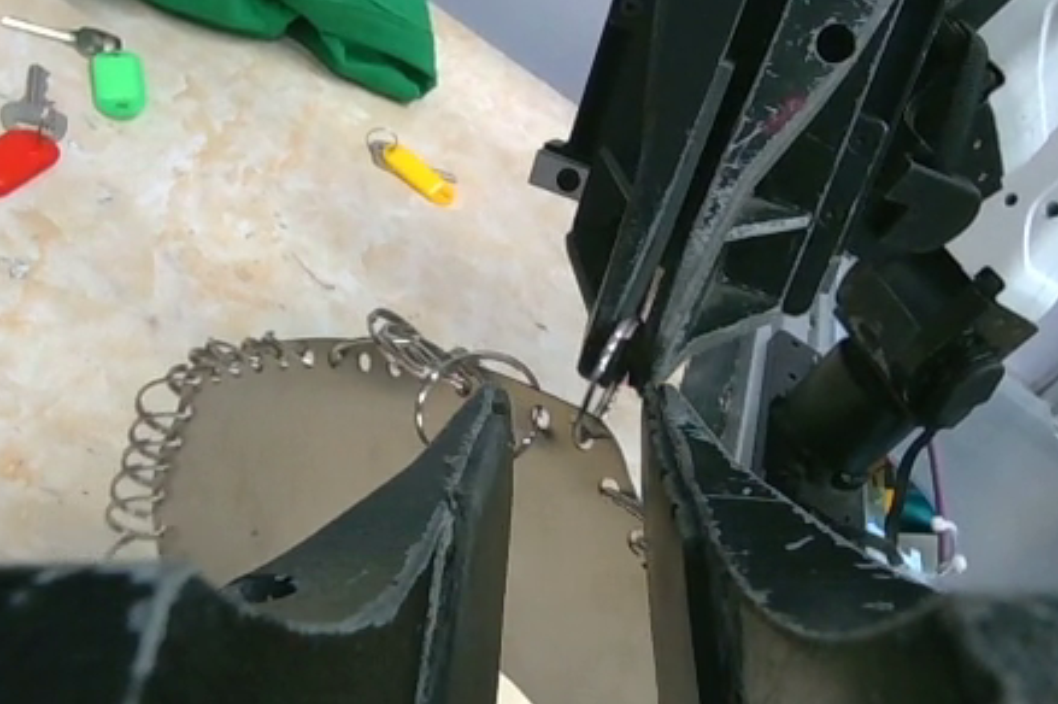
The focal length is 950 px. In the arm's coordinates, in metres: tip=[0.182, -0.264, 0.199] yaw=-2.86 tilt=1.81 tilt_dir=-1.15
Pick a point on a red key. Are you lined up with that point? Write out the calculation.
Red key: pixel (6, 160)
Going straight down, the gripper lands: below the picture
Error right in the picture: about -0.169 m
Error up in the picture: about 0.223 m
Picture right, in the arm's axes = (cos(yaw), sin(yaw)) = (cos(-2.86), sin(-2.86)) = (-0.961, -0.278)
Picture up, in the arm's axes = (-sin(yaw), cos(yaw)) = (0.278, -0.961)
Move = error right * picture right + error up * picture up = -0.169 * (-0.961, -0.278) + 0.223 * (0.278, -0.961) = (0.224, -0.167) m
Goal = tip + move = (0.182, -0.264) + (0.224, -0.167) = (0.406, -0.431) m
Distance to move = sqrt(0.224^2 + (-0.167)^2) = 0.279 m
Lined up (within 0.02 m)? 0.279 >= 0.02, so no
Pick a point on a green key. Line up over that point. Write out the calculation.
Green key: pixel (112, 80)
Going straight down, the gripper lands: below the picture
Error right in the picture: about -0.160 m
Error up in the picture: about 0.302 m
Picture right, in the arm's axes = (cos(yaw), sin(yaw)) = (cos(-2.86), sin(-2.86)) = (-0.961, -0.278)
Picture up, in the arm's axes = (-sin(yaw), cos(yaw)) = (0.278, -0.961)
Move = error right * picture right + error up * picture up = -0.160 * (-0.961, -0.278) + 0.302 * (0.278, -0.961) = (0.238, -0.246) m
Goal = tip + move = (0.182, -0.264) + (0.238, -0.246) = (0.420, -0.510) m
Distance to move = sqrt(0.238^2 + (-0.246)^2) = 0.342 m
Already lined up (within 0.02 m)? 0.342 >= 0.02, so no
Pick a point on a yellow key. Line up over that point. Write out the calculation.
Yellow key: pixel (410, 169)
Going straight down, the gripper lands: below the picture
Error right in the picture: about -0.014 m
Error up in the picture: about 0.362 m
Picture right, in the arm's axes = (cos(yaw), sin(yaw)) = (cos(-2.86), sin(-2.86)) = (-0.961, -0.278)
Picture up, in the arm's axes = (-sin(yaw), cos(yaw)) = (0.278, -0.961)
Move = error right * picture right + error up * picture up = -0.014 * (-0.961, -0.278) + 0.362 * (0.278, -0.961) = (0.114, -0.344) m
Goal = tip + move = (0.182, -0.264) + (0.114, -0.344) = (0.296, -0.608) m
Distance to move = sqrt(0.114^2 + (-0.344)^2) = 0.362 m
Already lined up (within 0.02 m)? 0.362 >= 0.02, so no
